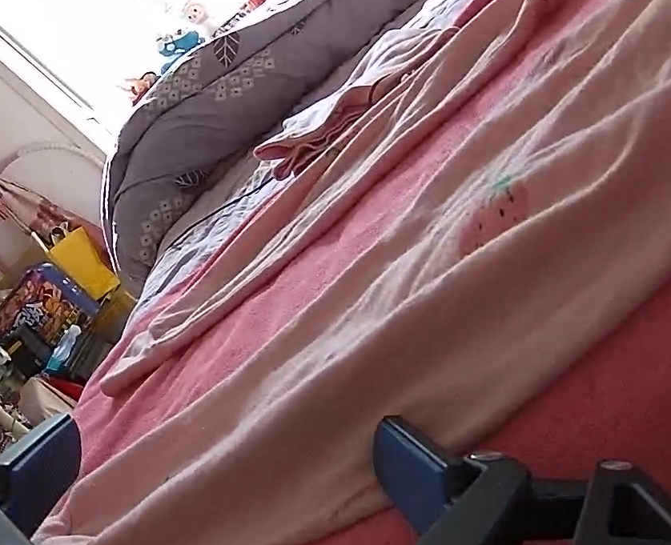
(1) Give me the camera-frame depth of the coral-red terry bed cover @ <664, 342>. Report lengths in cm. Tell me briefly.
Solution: About 12.4 cm from the camera.
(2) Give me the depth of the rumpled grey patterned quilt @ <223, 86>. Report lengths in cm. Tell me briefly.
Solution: About 111.1 cm from the camera.
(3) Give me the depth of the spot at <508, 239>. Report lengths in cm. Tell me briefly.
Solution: About 15.1 cm from the camera.
